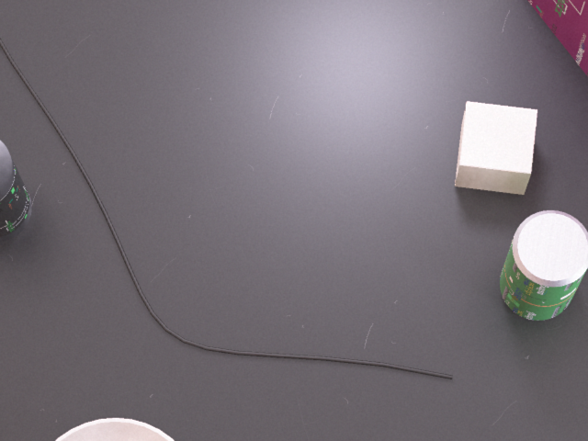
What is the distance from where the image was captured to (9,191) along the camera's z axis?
1.607 metres

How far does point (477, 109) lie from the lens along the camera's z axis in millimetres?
1663

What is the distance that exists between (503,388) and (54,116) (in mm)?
476

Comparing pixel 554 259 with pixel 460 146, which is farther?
pixel 460 146

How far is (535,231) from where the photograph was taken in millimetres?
1566

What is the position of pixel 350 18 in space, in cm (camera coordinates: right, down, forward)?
(5.3, -18.7, 175.6)

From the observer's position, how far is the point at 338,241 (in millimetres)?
1693

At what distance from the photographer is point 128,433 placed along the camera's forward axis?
5.304 ft

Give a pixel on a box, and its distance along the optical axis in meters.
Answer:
(496,148), 1.653 meters

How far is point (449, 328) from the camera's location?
1.668 meters

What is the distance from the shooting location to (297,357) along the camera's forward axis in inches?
65.30

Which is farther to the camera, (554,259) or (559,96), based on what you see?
(559,96)

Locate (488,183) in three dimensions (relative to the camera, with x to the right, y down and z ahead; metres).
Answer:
(0.173, -0.033, 1.686)

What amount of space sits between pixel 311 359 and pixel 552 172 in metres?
0.279

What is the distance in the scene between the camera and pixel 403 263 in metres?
1.686

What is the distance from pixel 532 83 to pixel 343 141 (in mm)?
183

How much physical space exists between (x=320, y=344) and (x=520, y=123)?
10.31 inches
